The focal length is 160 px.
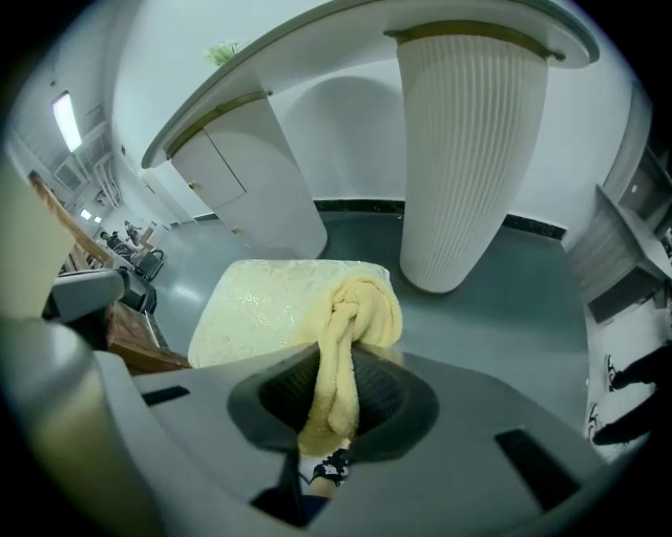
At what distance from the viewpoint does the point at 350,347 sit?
0.306ft

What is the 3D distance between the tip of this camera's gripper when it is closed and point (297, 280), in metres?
0.15

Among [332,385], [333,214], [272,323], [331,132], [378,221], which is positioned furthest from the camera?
[333,214]

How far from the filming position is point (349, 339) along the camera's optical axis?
3.74 inches

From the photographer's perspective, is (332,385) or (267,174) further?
(267,174)

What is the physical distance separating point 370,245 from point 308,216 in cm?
34.4

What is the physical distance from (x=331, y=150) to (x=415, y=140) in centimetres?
58.0

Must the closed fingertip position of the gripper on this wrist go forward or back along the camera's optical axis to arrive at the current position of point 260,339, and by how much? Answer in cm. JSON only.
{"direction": "forward", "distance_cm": 9.0}

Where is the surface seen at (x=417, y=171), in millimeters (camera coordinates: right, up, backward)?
(181, 214, -303)

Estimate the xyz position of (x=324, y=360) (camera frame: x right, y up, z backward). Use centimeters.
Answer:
(-0.7, -5.8, -9.0)

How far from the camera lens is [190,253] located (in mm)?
1445

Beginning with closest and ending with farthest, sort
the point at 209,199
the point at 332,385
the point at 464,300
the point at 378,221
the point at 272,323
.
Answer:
the point at 332,385 < the point at 272,323 < the point at 209,199 < the point at 464,300 < the point at 378,221

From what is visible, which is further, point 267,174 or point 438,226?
point 267,174

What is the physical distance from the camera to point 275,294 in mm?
235

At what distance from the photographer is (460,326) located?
0.48 m

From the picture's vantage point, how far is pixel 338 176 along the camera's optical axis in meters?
0.81

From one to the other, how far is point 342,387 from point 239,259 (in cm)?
120.4

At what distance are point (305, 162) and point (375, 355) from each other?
97.6cm

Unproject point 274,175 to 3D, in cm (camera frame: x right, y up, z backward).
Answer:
(-20.5, 29.9, -46.1)

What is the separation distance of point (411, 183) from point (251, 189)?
18.40 inches

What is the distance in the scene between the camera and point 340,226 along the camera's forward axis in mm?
947

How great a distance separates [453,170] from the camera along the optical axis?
222 millimetres

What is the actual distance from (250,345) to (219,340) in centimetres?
7.0

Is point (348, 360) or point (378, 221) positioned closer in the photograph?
point (348, 360)

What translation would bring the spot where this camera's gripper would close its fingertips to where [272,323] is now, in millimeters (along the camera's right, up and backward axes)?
(-84, -28, -100)

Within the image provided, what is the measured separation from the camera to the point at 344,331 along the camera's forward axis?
9.6 centimetres

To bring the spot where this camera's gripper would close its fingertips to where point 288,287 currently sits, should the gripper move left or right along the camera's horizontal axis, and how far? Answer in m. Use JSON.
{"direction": "left", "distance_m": 0.068}
